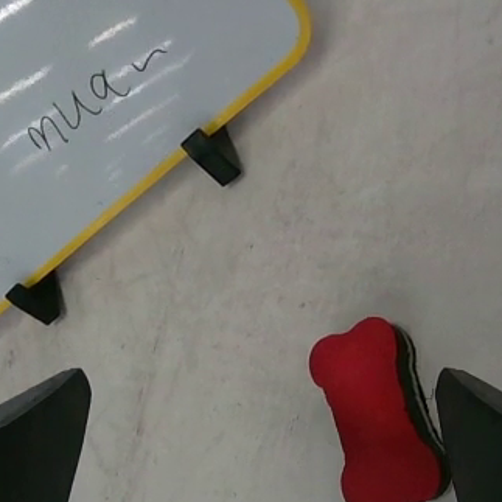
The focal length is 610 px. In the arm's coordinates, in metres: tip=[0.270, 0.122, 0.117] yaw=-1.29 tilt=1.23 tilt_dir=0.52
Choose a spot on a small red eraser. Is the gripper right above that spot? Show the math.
Small red eraser: pixel (362, 369)
Where the gripper would land: (395, 417)
Gap right in the picture: about -0.011 m
Gap up in the picture: about 0.019 m
Picture right, in the arm's axes = (cos(yaw), sin(yaw)) = (cos(-1.29), sin(-1.29)) = (0.277, -0.961)
Picture up, in the arm's axes = (-sin(yaw), cos(yaw)) = (0.961, 0.277)
Move = gap right * picture right + gap up * picture up = -0.011 * (0.277, -0.961) + 0.019 * (0.961, 0.277) = (0.015, 0.016) m
Goal = tip + move = (0.270, 0.122) + (0.015, 0.016) = (0.285, 0.138) m
Length of the move = sqrt(0.015^2 + 0.016^2) = 0.022 m
Lined up (within 0.02 m)? 0.022 >= 0.02, so no
